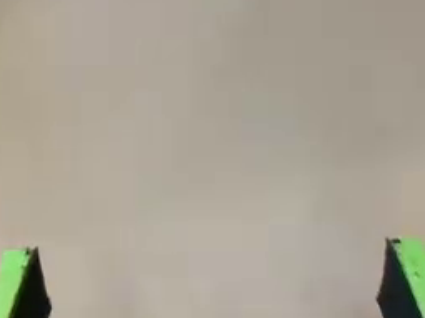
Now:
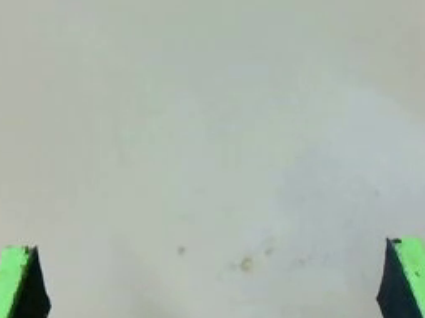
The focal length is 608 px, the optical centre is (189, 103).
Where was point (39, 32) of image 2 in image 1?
[69, 180]
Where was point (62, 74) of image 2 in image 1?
[86, 231]
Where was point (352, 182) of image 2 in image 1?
out of view
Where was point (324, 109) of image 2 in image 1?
out of view
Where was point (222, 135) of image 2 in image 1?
out of view
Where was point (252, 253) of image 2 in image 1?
out of view
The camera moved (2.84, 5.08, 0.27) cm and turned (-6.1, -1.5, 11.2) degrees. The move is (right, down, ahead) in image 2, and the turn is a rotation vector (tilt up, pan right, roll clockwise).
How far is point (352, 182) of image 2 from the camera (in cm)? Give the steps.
Match in image 1: out of view, so can't triangulate
Estimated depth ≈ 22.9 cm
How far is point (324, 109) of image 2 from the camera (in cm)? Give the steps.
Match in image 1: out of view, so can't triangulate
Estimated depth ≈ 24.1 cm
